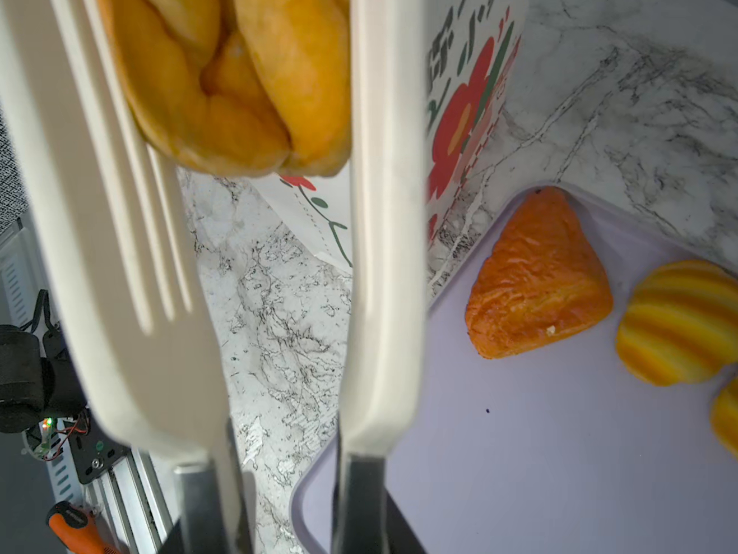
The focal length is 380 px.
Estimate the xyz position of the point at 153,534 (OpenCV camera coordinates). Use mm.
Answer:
(-228, 255, 354)

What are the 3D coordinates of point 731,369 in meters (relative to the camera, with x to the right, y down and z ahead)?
(0.256, 0.064, 0.332)

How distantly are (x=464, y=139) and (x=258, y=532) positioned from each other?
372mm

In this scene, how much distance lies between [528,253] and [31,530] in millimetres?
599

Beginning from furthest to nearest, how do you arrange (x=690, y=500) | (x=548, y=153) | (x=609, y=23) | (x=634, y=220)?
1. (x=609, y=23)
2. (x=548, y=153)
3. (x=634, y=220)
4. (x=690, y=500)

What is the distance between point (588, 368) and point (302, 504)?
26.8 cm

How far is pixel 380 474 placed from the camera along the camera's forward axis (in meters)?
0.063

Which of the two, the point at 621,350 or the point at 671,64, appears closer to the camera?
the point at 621,350

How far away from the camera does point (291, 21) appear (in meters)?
0.068

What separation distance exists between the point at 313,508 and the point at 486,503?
14.7cm

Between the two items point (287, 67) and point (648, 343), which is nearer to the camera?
point (287, 67)

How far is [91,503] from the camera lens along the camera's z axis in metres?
0.368

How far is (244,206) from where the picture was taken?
444 millimetres

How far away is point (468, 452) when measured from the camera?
33.7 centimetres

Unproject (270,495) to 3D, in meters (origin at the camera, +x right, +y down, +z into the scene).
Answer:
(-0.097, 0.200, 0.350)

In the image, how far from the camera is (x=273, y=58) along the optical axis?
0.228ft

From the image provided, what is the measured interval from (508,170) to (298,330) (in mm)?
256

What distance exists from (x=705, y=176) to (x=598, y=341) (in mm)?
158

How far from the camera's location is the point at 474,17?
0.206 meters

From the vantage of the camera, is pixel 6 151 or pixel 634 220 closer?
pixel 634 220

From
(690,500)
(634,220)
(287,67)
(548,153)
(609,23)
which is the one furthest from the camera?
(609,23)

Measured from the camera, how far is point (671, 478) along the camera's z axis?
12.47 inches

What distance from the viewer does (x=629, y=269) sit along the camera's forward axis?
0.361 m
